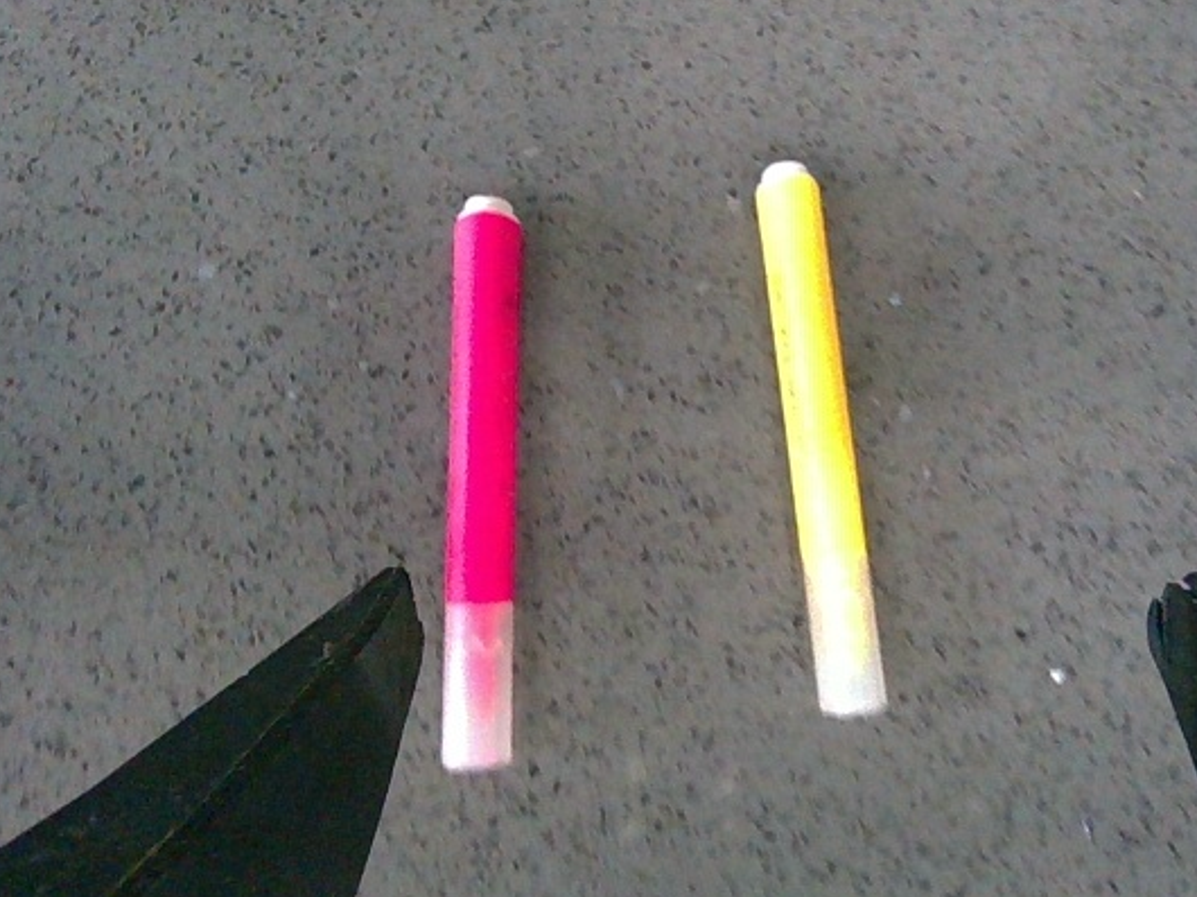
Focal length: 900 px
Please estimate the real-world length of the pink pen at 486,229, taking its longest visible dimension.
A) 189mm
B) 131mm
B
Any idea how wide the pink pen at 486,229 is in millimetres?
15mm
